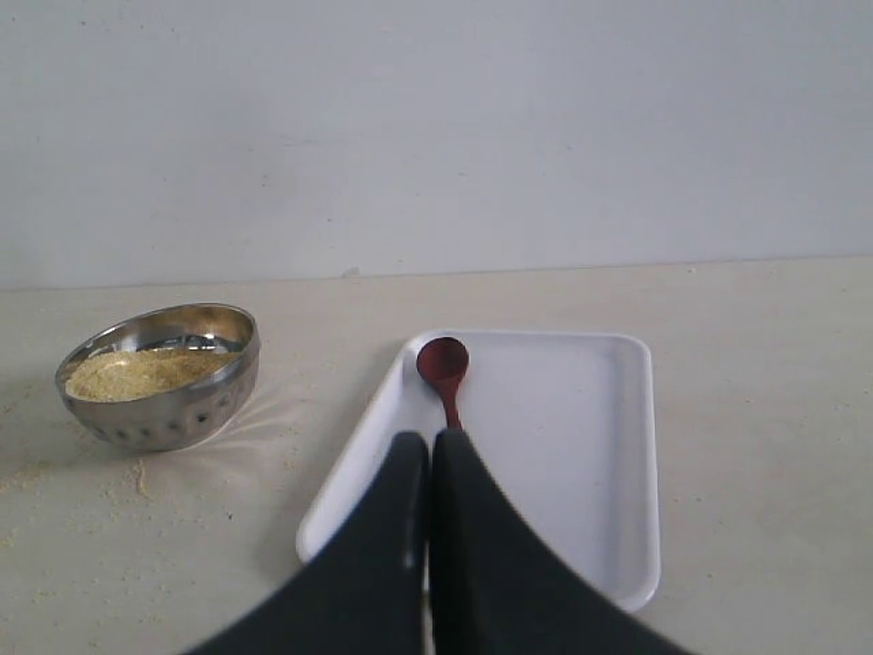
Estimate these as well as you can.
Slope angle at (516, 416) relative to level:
0°
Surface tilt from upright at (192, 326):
37°
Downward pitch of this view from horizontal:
28°
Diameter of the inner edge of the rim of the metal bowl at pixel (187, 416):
12.8 centimeters
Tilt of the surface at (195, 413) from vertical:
23°
